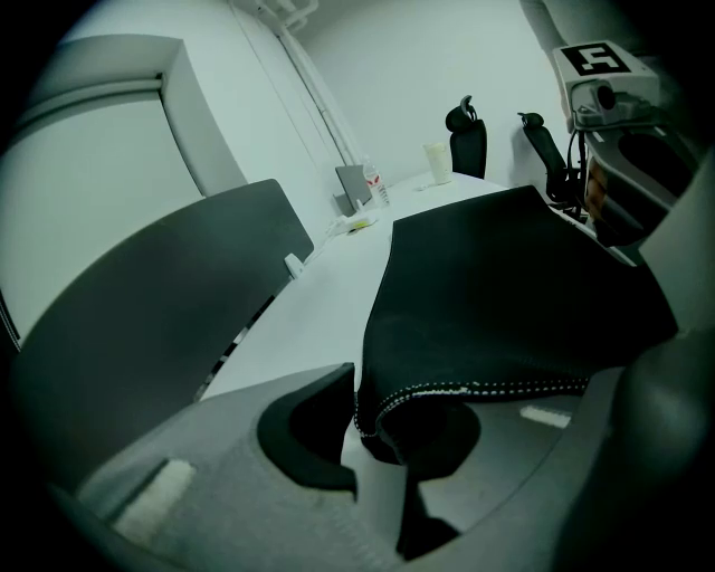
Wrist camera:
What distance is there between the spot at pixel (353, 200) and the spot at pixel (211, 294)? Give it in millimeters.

About 790 millimeters, straight-line.

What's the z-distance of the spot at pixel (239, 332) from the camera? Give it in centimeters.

Estimated at 26.3 centimeters.

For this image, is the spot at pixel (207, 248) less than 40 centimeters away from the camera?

Yes.

